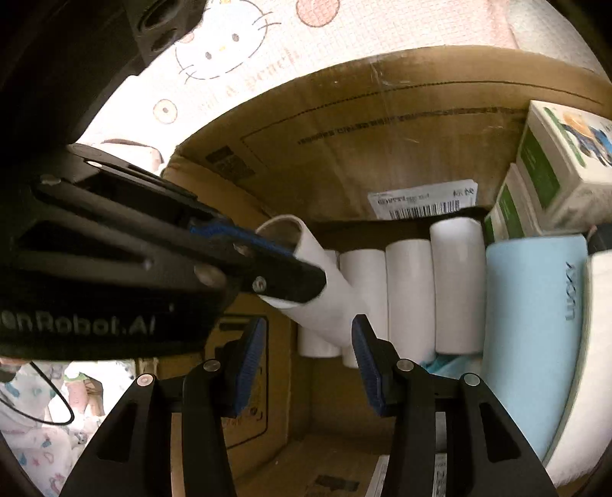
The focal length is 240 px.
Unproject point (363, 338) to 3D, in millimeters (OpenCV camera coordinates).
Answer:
(25, 36, 95)

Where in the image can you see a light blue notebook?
(536, 325)

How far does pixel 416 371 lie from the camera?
2.80 inches

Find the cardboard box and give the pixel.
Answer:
(383, 153)

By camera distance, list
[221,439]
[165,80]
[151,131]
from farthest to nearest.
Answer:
[151,131] → [165,80] → [221,439]

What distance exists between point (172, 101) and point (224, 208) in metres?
0.359

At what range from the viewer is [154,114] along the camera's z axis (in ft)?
1.101

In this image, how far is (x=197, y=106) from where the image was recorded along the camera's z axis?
33.7 cm

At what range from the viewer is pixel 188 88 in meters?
0.307

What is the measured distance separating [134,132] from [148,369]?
521mm

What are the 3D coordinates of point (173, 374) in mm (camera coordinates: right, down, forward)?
(-79, 70, 111)

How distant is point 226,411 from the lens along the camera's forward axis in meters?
0.060

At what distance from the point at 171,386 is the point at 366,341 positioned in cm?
7.9

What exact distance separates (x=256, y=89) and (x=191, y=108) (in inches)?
5.25

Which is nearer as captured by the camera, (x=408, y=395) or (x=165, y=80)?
(x=408, y=395)

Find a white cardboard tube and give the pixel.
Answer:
(333, 310)

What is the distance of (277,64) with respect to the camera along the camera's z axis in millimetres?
283

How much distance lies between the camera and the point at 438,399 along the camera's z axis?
60 mm

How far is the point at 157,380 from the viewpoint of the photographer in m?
0.062
